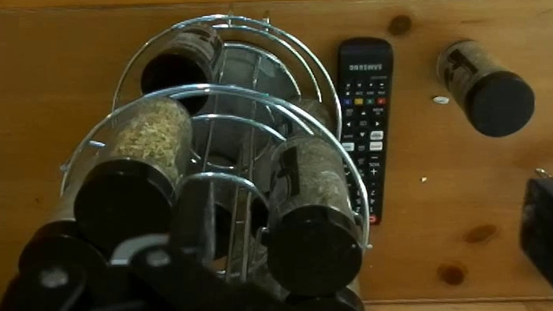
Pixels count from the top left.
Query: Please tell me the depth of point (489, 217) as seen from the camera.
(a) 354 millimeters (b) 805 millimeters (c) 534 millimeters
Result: (c)
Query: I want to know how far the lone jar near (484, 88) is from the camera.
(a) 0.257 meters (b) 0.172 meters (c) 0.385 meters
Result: (c)
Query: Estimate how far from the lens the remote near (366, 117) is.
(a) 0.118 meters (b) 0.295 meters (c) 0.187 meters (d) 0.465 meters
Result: (d)
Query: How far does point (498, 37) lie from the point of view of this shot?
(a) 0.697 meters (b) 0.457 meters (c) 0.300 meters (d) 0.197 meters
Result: (b)
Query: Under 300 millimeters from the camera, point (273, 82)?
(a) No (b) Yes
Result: (a)
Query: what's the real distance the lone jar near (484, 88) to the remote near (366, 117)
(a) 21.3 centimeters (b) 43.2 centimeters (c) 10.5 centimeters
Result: (c)
